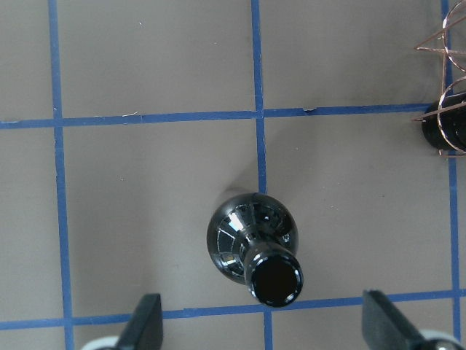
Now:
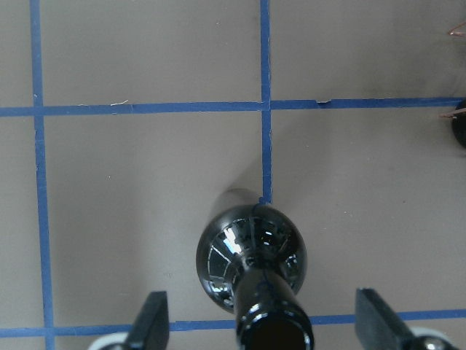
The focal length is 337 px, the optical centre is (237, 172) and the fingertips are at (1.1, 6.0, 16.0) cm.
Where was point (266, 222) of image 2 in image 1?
[264, 206]
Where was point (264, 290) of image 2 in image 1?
[264, 245]
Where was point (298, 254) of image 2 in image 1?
[291, 235]
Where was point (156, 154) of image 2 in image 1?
[163, 159]
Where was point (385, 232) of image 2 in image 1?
[368, 224]
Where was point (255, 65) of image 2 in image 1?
[249, 79]
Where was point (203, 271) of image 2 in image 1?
[214, 249]
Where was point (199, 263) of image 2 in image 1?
[210, 244]
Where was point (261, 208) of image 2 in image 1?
[259, 195]
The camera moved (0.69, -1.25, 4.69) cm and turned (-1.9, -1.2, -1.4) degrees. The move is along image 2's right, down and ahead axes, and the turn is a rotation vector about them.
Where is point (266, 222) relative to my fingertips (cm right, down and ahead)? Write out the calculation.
Same point in image 1: (264, 206)
Lens distortion: small
Corrected for the turn = (264, 206) rotated by (1.9, 1.2, 1.4) degrees = (270, 196)
Disparity in y = 196 - 222 = -26 px
Pixels from centre = 196 - 172 = 24 px
Depth = (focal length · move down - pixels from centre · move ahead) / disparity = (337 · (-1.25) - 24 · 4.69) / (-26) = (-421.25 - 112.56) / (-26) = -533.81 / (-26) = 20.5 cm
Right of the camera = (x - centre x) · depth / focal length = (266 - 237) · 20.5 / 337 = 1.8 cm
Down from the camera = (y - centre y) · depth / focal length = (222 - 172) · 20.5 / 337 = 3.0 cm
From the fingertips = (right, down, depth) - fingertips = (1.8, 3.0, 20.5) - (1.1, 6.0, 16.0) = (0.7, -3.0, 4.5) cm
Would closing now pinch that exact spot? no
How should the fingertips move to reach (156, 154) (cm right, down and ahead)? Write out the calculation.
Same point in image 1: (163, 159)
Lens distortion: small
Corrected for the turn = (163, 159) rotated by (1.9, 1.2, 1.4) degrees = (171, 146)
Disparity in x = 171 - 156 = 15 px
Pixels from centre = 171 - 237 = -66 px
Depth = (focal length · move right - pixels from centre · move ahead) / disparity = (337 · 0.69 - (-66) · 4.69) / 15 = (232.53 - (-309.54)) / 15 = 542.07 / 15 = 36.1 cm
Right of the camera = (x - centre x) · depth / focal length = (156 - 237) · 36.1 / 337 = -8.7 cm
Down from the camera = (y - centre y) · depth / focal length = (154 - 172) · 36.1 / 337 = -1.9 cm
From the fingertips = (right, down, depth) - fingertips = (-8.7, -1.9, 36.1) - (1.1, 6.0, 16.0) = (-9.8, -7.9, 20.1) cm
Would closing now pinch that exact spot? no
